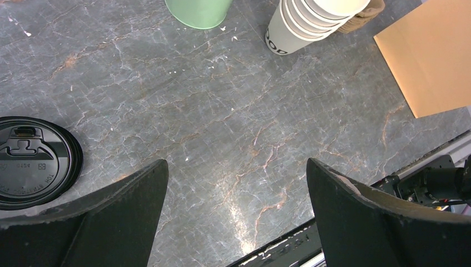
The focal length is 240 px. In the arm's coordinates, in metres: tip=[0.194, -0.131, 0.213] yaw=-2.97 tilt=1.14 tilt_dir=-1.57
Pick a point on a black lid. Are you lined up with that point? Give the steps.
Black lid: at (41, 154)
Where the gripper would land if lowered straight down: (187, 178)
Error right in the picture ~ -0.160 m
Error up in the picture ~ 0.022 m
Picture right, in the arm's axes = (cos(yaw), sin(yaw)) = (cos(-2.97), sin(-2.97)) = (-0.985, -0.171)
Picture up, in the arm's axes = (-sin(yaw), cos(yaw)) = (0.171, -0.985)
Move = error right * picture right + error up * picture up = -0.160 * (-0.985, -0.171) + 0.022 * (0.171, -0.985) = (0.161, 0.006) m
Goal = tip + move = (0.194, -0.131) + (0.161, 0.006) = (0.355, -0.125) m
Length of the move = sqrt(0.161**2 + 0.006**2) = 0.161 m
Lined up (within 0.02 m)? 0.161 >= 0.02, so no
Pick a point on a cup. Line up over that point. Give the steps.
Cup: at (285, 41)
Where the gripper would land if lowered straight down: (187, 178)
Error right in the picture ~ 0.132 m
Error up in the picture ~ 0.206 m
Picture right, in the arm's axes = (cos(yaw), sin(yaw)) = (cos(-2.97), sin(-2.97)) = (-0.985, -0.171)
Picture up, in the arm's axes = (-sin(yaw), cos(yaw)) = (0.171, -0.985)
Move = error right * picture right + error up * picture up = 0.132 * (-0.985, -0.171) + 0.206 * (0.171, -0.985) = (-0.095, -0.225) m
Goal = tip + move = (0.194, -0.131) + (-0.095, -0.225) = (0.099, -0.356) m
Length of the move = sqrt((-0.095)**2 + (-0.225)**2) = 0.244 m
Lined up already (within 0.02 m)? 0.244 >= 0.02, so no
